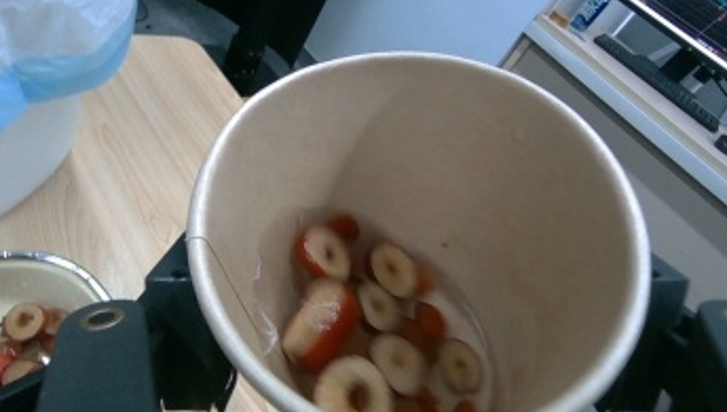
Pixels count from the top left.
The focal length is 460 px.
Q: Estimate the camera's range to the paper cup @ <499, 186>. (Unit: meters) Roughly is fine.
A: About 0.11m.
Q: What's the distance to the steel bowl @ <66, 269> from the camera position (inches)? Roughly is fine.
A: About 9in.
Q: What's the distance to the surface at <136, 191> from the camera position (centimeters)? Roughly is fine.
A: About 43cm.
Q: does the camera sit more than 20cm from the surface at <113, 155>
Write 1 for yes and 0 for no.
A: 1
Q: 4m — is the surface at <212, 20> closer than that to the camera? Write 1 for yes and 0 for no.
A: 1
